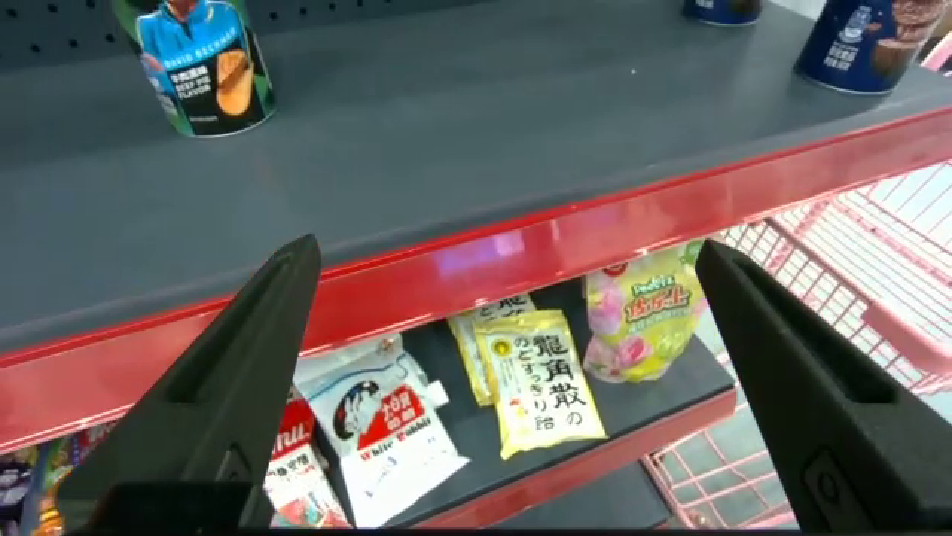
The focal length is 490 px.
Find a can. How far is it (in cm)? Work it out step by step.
Pixel: (194, 42)
Opposite edges: (147, 75), (254, 40)
Span in the image = sqrt((254 - 147)**2 + (75 - 40)**2) = 113 px
Physical span ~ 6.4 cm
Depth = focal length * physical span / span in the image = 490 * 6.4 / 113 = 27.8 cm
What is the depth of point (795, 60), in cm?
37.2
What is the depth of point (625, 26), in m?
0.43
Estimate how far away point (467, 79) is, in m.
0.35
